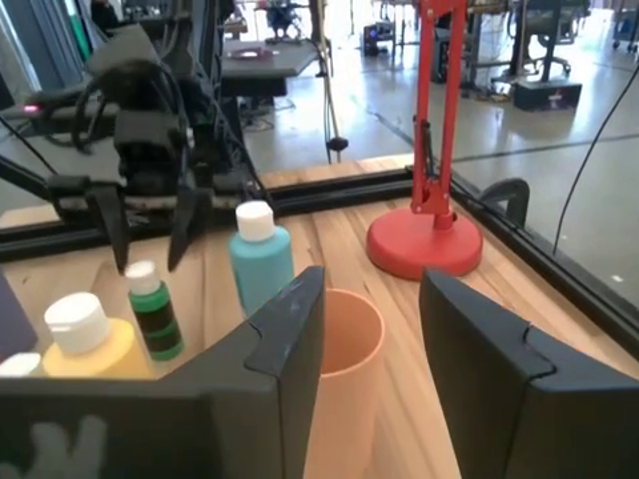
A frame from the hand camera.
camera depth of the point at (471, 459) ... 7.6 cm.
straight-line distance the point at (442, 156) to the point at (211, 88) ... 29.7 cm.
the point at (380, 64) camera distance ... 553.2 cm.
closer one (the point at (442, 156), the point at (256, 49)) ... The point at (442, 156).
depth reading for the point at (622, 141) ... 303.7 cm.
the point at (494, 410) depth (from camera) ... 6.7 cm.
